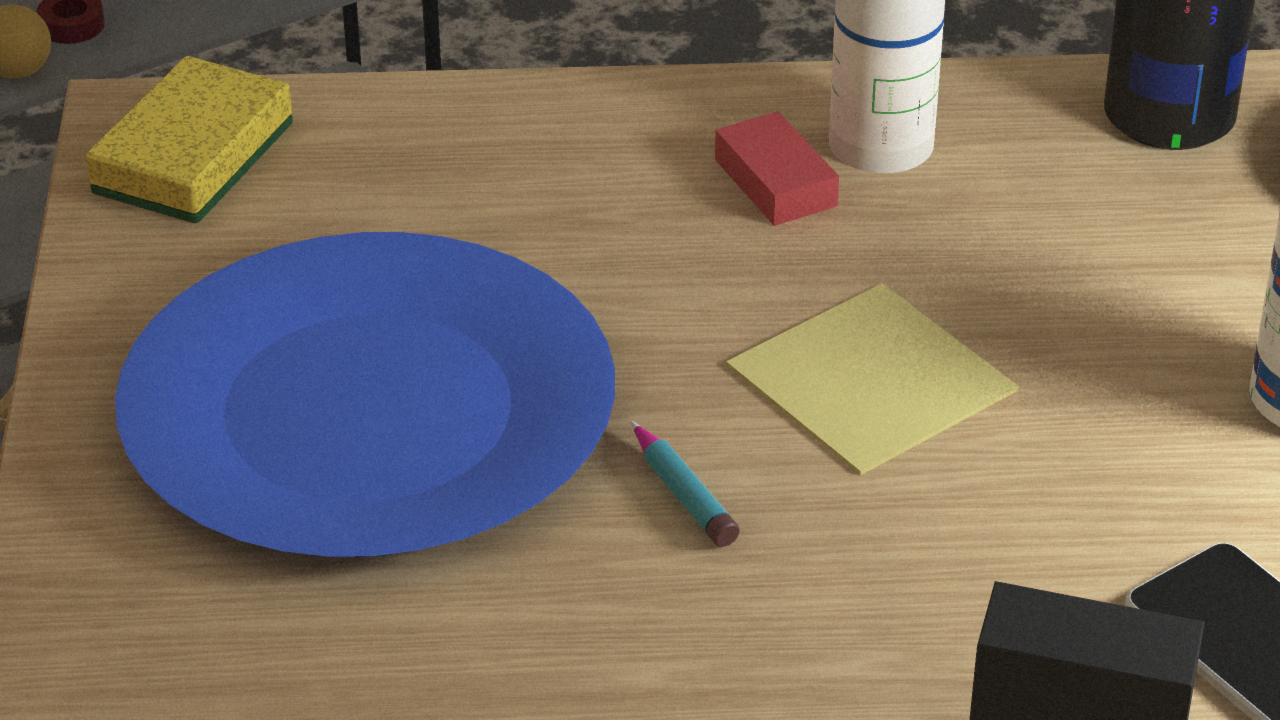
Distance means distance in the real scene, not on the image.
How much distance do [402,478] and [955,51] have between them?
2.046m

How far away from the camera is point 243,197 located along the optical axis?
167.0 centimetres

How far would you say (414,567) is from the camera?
144.2cm

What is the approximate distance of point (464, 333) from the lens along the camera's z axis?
157.1 cm

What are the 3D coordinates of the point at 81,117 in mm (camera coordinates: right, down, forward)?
(-325, -141, 1730)

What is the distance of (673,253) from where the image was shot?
1631mm

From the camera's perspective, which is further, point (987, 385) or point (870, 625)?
point (987, 385)

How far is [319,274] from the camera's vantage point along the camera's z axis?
62.86 inches

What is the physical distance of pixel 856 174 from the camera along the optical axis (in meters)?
1.686

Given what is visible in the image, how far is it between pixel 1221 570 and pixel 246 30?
58.94 inches

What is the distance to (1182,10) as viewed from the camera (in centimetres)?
163.7

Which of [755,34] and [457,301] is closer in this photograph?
[457,301]

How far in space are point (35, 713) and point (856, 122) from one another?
0.582 meters

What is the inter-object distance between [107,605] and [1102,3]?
229.6 cm

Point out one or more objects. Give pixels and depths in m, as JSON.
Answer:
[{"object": "tile", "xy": [872, 378], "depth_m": 1.545}, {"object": "marker", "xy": [687, 488], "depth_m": 1.465}]

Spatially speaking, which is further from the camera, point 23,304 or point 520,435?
point 23,304

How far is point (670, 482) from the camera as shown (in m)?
1.474

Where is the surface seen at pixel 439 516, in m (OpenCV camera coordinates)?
(-0.098, 0.076, 1.451)
